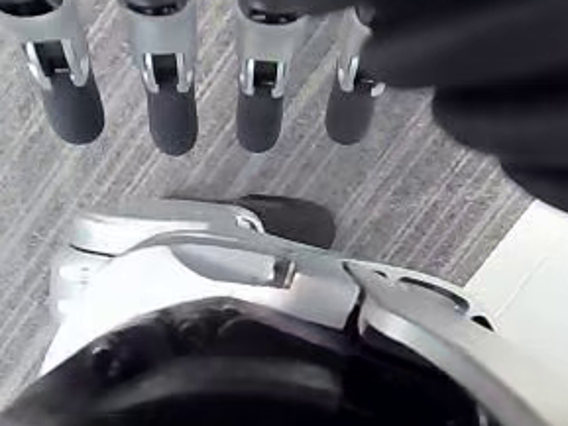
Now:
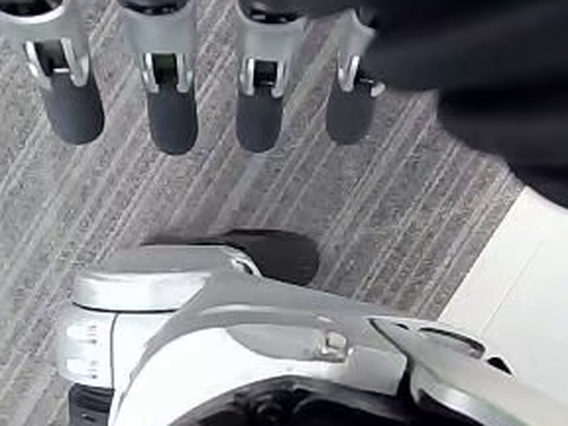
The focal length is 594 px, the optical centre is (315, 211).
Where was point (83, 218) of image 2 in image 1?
[101, 170]
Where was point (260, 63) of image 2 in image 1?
on the gripper
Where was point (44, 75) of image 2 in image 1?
on the gripper
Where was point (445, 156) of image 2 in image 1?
hidden
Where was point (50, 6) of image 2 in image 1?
on the gripper
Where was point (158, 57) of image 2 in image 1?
on the gripper
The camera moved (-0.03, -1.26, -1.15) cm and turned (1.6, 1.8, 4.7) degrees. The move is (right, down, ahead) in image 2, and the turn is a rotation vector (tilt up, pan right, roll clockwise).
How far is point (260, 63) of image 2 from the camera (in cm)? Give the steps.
Same point in image 1: it moves with the camera, so can't triangulate
Depth by eye ≈ 17.7 cm
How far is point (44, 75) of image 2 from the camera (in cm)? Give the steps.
Same point in image 1: it moves with the camera, so can't triangulate
Depth by eye ≈ 15.2 cm
